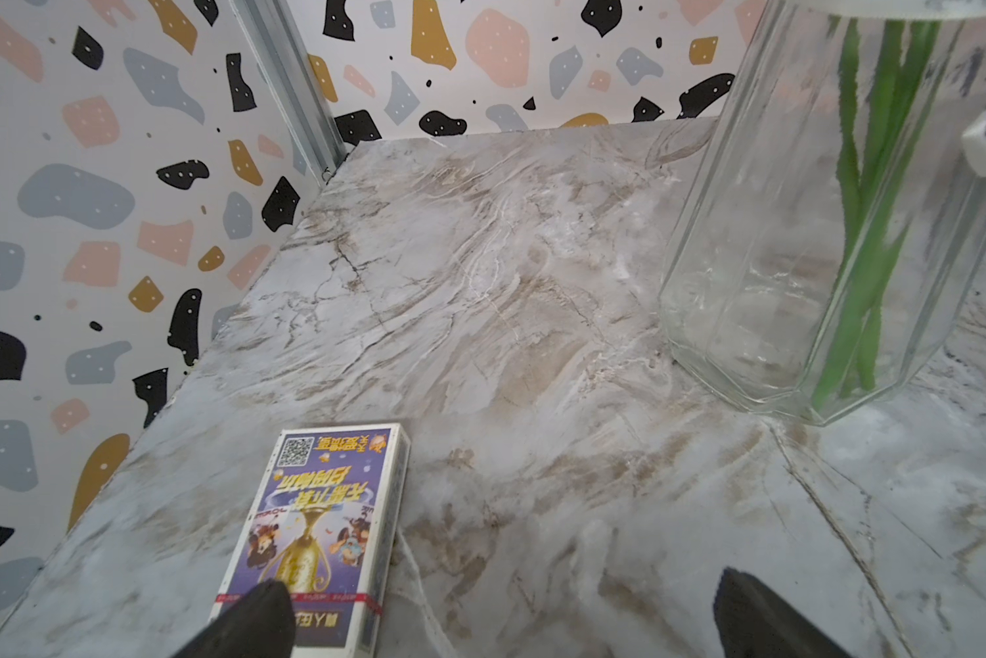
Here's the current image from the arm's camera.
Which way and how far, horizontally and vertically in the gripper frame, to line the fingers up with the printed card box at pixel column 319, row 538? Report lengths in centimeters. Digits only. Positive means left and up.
7.3, -5.4

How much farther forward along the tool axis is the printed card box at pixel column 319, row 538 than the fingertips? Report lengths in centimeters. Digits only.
6.3

